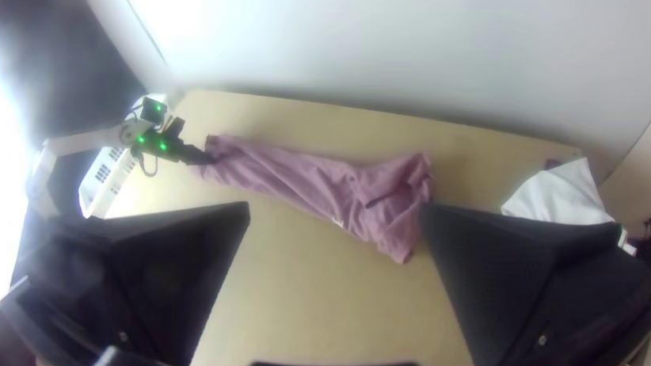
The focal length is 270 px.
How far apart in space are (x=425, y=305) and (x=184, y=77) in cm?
127.6

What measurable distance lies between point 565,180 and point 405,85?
441mm

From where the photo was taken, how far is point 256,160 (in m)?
0.606

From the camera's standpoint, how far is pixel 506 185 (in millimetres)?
440

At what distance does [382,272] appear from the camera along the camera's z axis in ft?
1.432

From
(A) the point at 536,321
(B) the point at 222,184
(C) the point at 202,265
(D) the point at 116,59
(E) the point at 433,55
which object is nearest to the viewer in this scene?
(A) the point at 536,321

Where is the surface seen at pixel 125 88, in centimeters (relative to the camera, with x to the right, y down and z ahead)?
(-135.0, -56.3, 137.2)

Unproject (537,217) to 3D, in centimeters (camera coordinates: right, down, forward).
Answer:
(33.4, 7.1, 33.7)

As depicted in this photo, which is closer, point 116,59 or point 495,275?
point 495,275

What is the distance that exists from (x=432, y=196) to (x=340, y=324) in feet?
0.913

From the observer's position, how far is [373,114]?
0.606 m

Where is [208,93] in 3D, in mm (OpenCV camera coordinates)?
(-403, -293, 831)

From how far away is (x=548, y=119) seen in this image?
49.8cm

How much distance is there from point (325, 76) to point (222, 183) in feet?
1.310

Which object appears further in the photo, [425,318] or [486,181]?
[486,181]

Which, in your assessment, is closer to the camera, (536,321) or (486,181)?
(536,321)

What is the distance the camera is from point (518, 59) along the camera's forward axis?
0.421m

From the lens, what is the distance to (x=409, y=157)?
500 millimetres

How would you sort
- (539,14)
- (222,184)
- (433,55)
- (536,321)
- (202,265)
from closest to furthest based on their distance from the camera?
(536,321)
(202,265)
(539,14)
(433,55)
(222,184)

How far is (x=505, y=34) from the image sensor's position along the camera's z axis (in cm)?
38.9

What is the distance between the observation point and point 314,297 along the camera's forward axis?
17.48 inches

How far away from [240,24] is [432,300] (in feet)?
2.679

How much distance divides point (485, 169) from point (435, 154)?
0.109m
